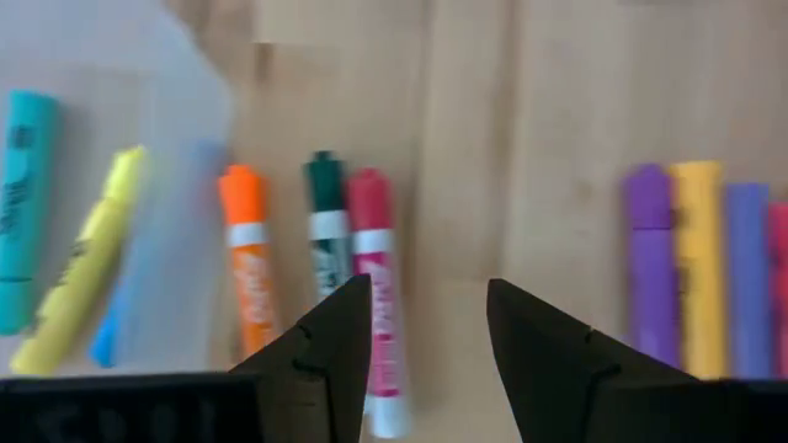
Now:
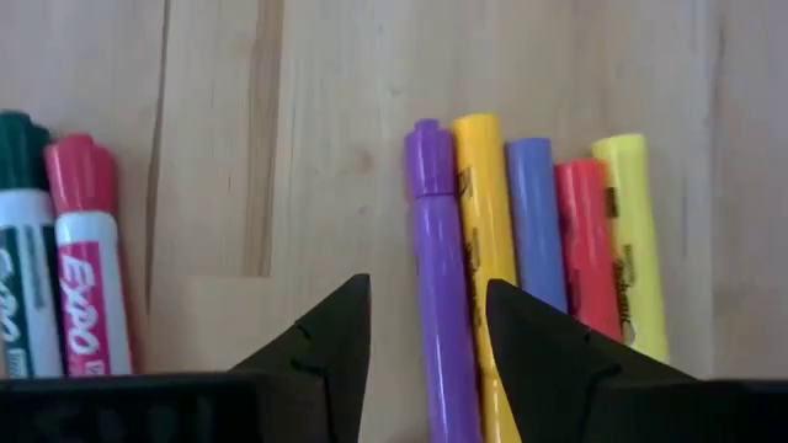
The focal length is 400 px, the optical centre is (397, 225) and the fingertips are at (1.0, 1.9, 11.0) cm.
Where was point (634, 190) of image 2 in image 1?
out of view
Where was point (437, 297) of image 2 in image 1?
[651, 312]
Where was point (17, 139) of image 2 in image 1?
[330, 173]
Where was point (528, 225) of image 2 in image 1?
[740, 259]
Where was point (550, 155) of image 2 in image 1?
[767, 200]
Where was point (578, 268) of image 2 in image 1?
[785, 299]
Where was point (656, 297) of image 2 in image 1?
out of view
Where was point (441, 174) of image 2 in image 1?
[658, 210]
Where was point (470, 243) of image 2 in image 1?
[682, 269]
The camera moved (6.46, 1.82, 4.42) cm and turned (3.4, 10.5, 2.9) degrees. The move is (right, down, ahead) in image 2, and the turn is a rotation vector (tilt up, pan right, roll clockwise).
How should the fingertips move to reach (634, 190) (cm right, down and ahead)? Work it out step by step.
In image 1: out of view, so can't triangulate
Estimated depth ≈ 14.7 cm
Right of the camera = (x - centre x) · depth / focal length = (634 - 397) · 14.7 / 400 = 8.7 cm
Down from the camera = (y - centre y) · depth / focal length = (190 - 225) · 14.7 / 400 = -1.3 cm
Offset = (right, down, depth) - fingertips = (8.7, -1.3, 14.7) - (1.0, 1.9, 11.0) = (7.7, -3.2, 3.7) cm
Between the fingers? no
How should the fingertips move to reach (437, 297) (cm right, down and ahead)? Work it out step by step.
In image 1: (651, 312)
Lens distortion: small
With the camera's turn undone = (651, 312) rotated by (-3.4, -10.5, -2.9) degrees = (565, 318)
Shift in x = 565 - 437 = 128 px
Pixels from centre = 565 - 397 = 168 px
Depth = (focal length · move right - pixels from centre · move ahead) / shift = (400 · 6.46 - 168 · 4.42) / 128 = (2584 - 742.56) / 128 = 1841.44 / 128 = 14.4 cm
Right of the camera = (x - centre x) · depth / focal length = (437 - 397) · 14.4 / 400 = 1.4 cm
Down from the camera = (y - centre y) · depth / focal length = (297 - 225) · 14.4 / 400 = 2.6 cm
Offset = (right, down, depth) - fingertips = (1.4, 2.6, 14.4) - (1.0, 1.9, 11.0) = (0.4, 0.7, 3.4) cm
Between the fingers? no
